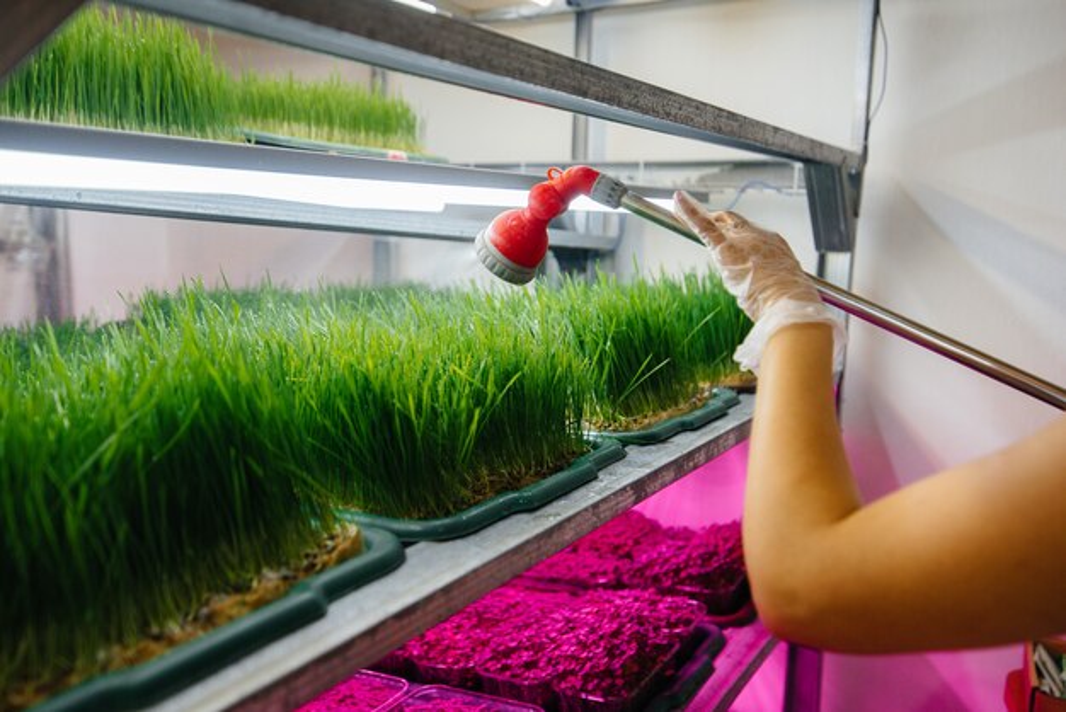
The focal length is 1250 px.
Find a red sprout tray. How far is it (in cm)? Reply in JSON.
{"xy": [658, 564], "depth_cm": 164.8}
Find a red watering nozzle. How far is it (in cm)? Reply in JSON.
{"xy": [532, 223], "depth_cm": 117.6}
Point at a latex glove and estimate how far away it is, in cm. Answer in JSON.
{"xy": [760, 278], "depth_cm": 115.6}
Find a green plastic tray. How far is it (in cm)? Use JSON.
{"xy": [499, 501], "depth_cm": 108.1}
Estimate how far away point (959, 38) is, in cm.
190.4
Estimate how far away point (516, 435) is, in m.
1.173
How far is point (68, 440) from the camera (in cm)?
86.9
